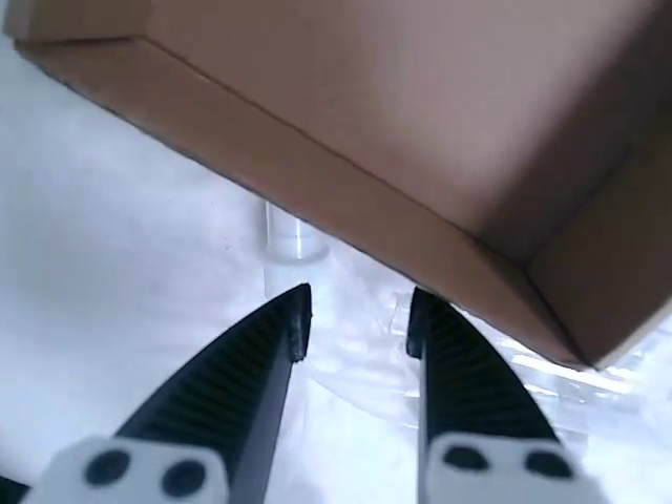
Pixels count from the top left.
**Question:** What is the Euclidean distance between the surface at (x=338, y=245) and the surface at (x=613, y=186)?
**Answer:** About 8.8 cm.

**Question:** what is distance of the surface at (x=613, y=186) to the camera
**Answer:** About 14.6 cm.

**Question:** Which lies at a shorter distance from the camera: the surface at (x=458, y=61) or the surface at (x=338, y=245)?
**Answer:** The surface at (x=458, y=61).

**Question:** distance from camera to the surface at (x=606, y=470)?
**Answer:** About 21.0 cm.

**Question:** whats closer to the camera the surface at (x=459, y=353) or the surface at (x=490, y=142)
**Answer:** The surface at (x=459, y=353).

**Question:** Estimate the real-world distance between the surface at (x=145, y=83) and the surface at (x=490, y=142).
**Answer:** About 10.0 cm.

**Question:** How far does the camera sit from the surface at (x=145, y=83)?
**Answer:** About 11.4 cm.

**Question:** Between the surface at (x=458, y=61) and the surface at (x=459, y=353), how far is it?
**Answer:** About 8.5 cm.

